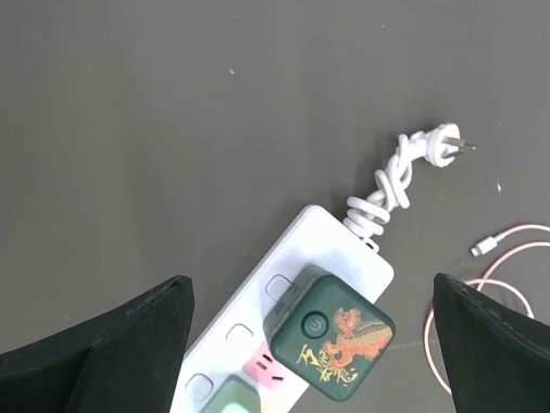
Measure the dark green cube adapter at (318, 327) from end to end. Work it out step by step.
Physical size ≈ 6.9 cm
Endpoints: (280, 299), (372, 366)
Size in pixels = sqrt((372 - 280)^2 + (366 - 299)^2) = 114 px
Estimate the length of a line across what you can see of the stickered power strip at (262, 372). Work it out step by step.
Physical size ≈ 7.9 cm
Endpoints: (207, 328), (297, 400)
Size in pixels = sqrt((297 - 207)^2 + (400 - 328)^2) = 115 px
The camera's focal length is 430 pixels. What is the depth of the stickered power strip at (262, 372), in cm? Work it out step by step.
Distance from the camera = focal length * physical size / size in pixels = 430 * 7.9 / 115 = 29.5 cm
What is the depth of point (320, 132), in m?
0.317
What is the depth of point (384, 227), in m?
0.328
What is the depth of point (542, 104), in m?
0.348
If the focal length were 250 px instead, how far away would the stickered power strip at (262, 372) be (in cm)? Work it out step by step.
Distance from the camera = focal length * physical size / size in pixels = 250 * 7.9 / 115 = 17.2 cm
